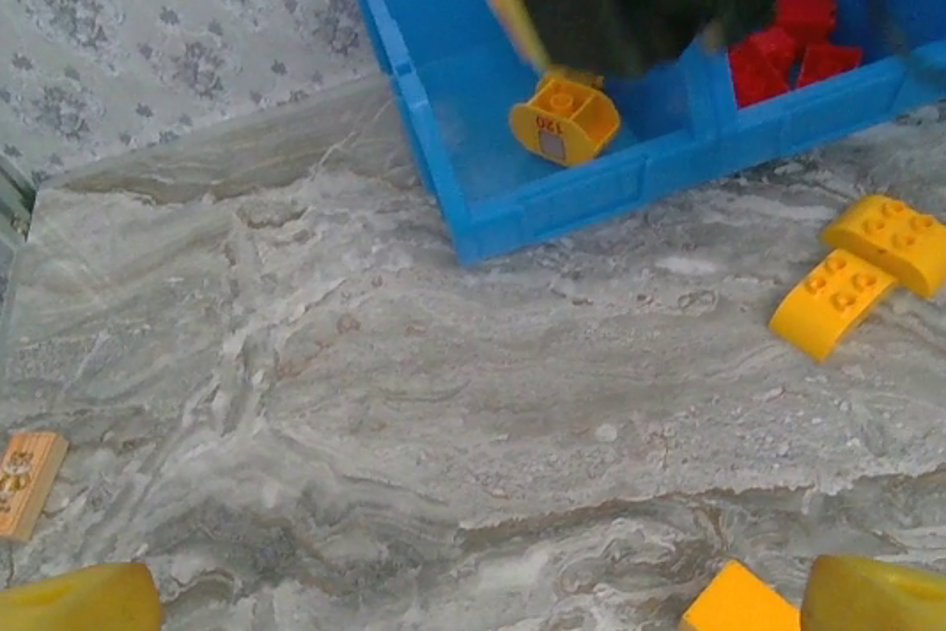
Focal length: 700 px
Which way would a fan aimed from the orange-yellow lego at [737, 624] at the small tan scrap at [9, 509] push the air, right or left as seen by the camera?
left

To have a horizontal scan of the image reach the small tan scrap at [9, 509] only after the orange-yellow lego at [737, 624], should it begin at the left or right edge?
right

A horizontal line sweeps down the photo from the top edge. Which of the small tan scrap at [9, 509] or the orange-yellow lego at [737, 624] does it touch first?
the small tan scrap

Using screen coordinates where y increases downward, is the dy needed to move a cursor from the small tan scrap at [9, 509] to the orange-yellow lego at [737, 624] negative or positive?
positive

